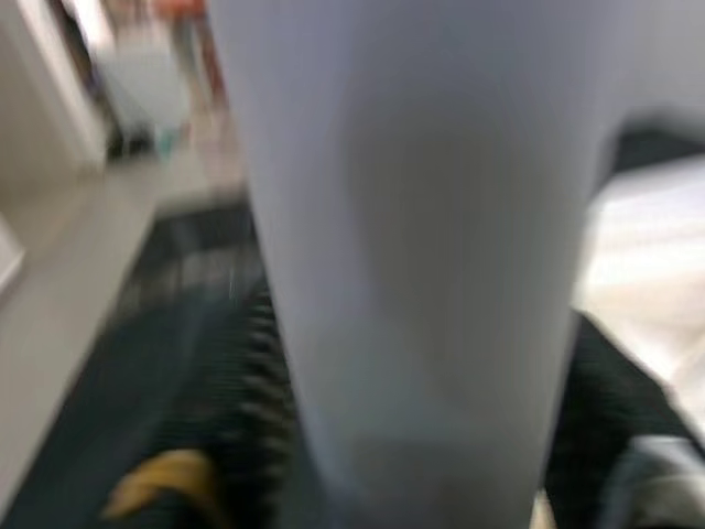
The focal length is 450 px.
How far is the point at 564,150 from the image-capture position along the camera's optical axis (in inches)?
2.03

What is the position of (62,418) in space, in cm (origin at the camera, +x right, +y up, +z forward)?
(-22.5, -12.1, 33.8)

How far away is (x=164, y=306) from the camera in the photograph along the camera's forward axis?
441 millimetres

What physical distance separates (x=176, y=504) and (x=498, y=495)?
0.042 metres

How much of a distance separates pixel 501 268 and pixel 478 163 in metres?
0.014

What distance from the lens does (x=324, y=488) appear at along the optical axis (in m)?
0.063

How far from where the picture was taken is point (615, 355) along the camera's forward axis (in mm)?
68

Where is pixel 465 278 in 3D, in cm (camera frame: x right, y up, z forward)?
(1.3, -0.2, 5.6)

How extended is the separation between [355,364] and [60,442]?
0.356m

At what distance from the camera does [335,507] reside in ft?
0.207

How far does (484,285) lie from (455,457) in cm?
2.2

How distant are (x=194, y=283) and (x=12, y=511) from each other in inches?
9.31

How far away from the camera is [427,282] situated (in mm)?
56

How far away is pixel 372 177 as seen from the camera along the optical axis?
5.2 cm

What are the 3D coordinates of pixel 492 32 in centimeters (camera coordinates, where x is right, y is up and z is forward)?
(1.4, 2.3, 4.5)

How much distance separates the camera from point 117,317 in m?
0.438

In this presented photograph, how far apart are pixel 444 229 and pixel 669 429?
3.8cm

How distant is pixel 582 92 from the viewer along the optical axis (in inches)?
1.95
